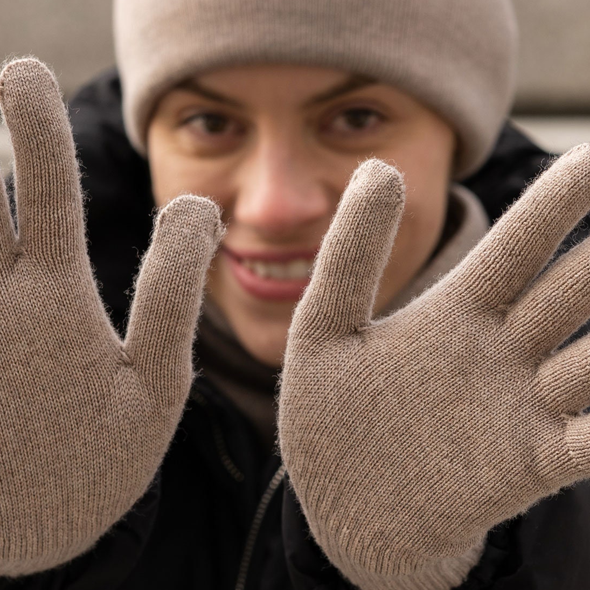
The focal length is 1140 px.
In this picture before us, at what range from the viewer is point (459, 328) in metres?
0.57

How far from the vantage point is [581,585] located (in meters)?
0.64

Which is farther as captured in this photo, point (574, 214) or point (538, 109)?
point (538, 109)

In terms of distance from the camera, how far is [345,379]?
56cm

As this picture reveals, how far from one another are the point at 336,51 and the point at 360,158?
0.08 meters

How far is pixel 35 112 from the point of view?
0.55 meters

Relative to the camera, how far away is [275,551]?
789 millimetres

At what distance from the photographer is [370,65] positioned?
810mm

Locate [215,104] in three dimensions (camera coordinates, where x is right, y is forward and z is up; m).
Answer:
(-0.06, 0.82, 0.14)

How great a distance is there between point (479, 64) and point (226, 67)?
0.21 meters

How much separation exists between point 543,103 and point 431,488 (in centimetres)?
122

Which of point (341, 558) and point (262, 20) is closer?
point (341, 558)

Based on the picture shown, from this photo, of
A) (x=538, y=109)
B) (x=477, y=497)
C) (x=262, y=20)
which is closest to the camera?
(x=477, y=497)

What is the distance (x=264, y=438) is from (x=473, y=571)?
0.91ft

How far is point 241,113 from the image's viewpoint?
82 centimetres

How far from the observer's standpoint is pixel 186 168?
0.82m

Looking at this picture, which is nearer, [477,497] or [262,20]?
[477,497]

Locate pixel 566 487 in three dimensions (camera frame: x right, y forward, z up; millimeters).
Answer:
(151, 643, -107)

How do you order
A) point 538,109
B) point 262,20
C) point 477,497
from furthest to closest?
point 538,109 → point 262,20 → point 477,497

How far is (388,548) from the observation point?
56 cm

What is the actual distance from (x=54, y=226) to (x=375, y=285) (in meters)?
0.16

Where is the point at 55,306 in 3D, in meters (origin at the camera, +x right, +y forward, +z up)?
(-0.12, 0.56, -0.01)

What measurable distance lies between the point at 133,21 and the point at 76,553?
441 millimetres
